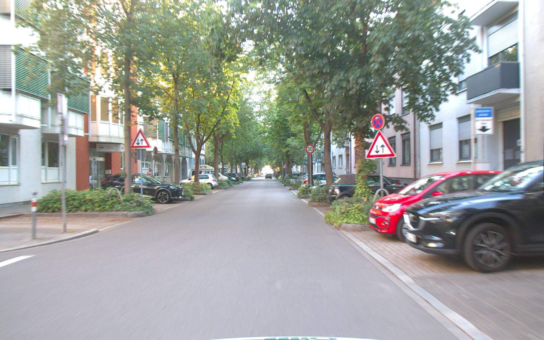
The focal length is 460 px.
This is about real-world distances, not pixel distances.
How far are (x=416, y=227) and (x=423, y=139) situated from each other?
1864cm

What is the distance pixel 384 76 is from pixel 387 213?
4.71 m

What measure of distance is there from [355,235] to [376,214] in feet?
2.90

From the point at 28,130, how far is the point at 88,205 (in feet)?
20.9

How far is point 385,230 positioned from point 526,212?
3.56 metres

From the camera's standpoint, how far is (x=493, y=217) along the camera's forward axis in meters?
7.13

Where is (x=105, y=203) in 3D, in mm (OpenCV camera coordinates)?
(-6395, 1304, 17130)

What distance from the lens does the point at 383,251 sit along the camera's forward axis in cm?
890

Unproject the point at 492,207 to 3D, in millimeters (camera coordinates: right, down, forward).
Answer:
(3219, 575, 6805)

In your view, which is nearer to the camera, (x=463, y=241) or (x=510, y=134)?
(x=463, y=241)

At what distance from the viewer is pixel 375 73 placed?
39.3 feet

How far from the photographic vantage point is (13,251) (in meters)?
9.25

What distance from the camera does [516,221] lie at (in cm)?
674

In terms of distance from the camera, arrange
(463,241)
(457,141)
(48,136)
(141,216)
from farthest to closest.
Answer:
(48,136)
(457,141)
(141,216)
(463,241)

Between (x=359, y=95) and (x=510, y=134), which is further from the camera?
(x=510, y=134)

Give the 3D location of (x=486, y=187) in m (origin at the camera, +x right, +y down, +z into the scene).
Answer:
(3.83, 0.35, 8.33)

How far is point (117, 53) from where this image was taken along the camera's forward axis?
15760 mm

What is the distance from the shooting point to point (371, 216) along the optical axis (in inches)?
425

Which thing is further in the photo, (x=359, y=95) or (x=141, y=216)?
(x=141, y=216)

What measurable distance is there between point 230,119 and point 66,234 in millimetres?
27052

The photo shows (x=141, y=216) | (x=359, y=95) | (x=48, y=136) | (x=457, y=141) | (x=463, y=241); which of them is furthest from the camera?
(x=48, y=136)

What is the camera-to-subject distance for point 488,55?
59.5 feet

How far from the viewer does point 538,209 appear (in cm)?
678
